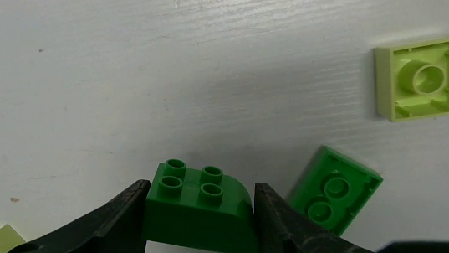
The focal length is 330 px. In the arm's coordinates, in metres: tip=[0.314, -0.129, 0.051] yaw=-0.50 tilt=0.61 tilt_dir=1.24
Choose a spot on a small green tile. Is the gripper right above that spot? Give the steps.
Small green tile: pixel (424, 78)
Going straight down, the gripper lands at: (202, 189)
Offset right in the image ≈ 0.096 m
Offset up in the image ≈ 0.049 m
Image right, in the arm's axes = (cos(yaw), sin(yaw)) = (cos(-0.50), sin(-0.50)) = (0.878, -0.479)
Image up, in the arm's axes = (-sin(yaw), cos(yaw)) = (0.479, 0.878)
Move = offset right × image right + offset up × image up = 0.096 × (0.878, -0.479) + 0.049 × (0.479, 0.878) = (0.108, -0.003) m
New position = tip + move = (0.314, -0.129) + (0.108, -0.003) = (0.422, -0.132) m
Distance to move = √(0.108² + (-0.003)²) = 0.108 m
Lined up (within 0.02 m)? 0.108 ≥ 0.02, so no
